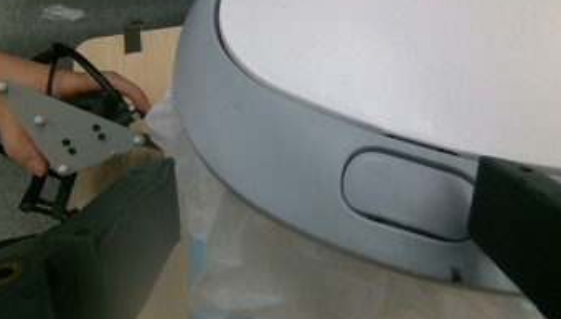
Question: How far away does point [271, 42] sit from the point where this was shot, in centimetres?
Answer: Approximately 12.4 centimeters.

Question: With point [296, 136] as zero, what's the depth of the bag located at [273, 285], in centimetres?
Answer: The bag located at [273, 285] sits 2.9 centimeters further back.

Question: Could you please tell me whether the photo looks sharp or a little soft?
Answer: A little soft

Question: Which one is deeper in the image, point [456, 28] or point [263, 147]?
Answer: Point [456, 28] is farther.

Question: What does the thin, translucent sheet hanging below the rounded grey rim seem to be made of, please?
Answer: Thin plastic

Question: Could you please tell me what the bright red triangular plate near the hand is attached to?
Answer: The triangular plate near the hand is actually grey, not red, and it seems to be attached to a black handheld device.

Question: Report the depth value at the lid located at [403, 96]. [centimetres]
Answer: The camera is 11.4 centimeters from the lid located at [403, 96].

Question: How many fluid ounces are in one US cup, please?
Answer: 8 fluid ounces

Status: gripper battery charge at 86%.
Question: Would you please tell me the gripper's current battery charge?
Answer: 86%

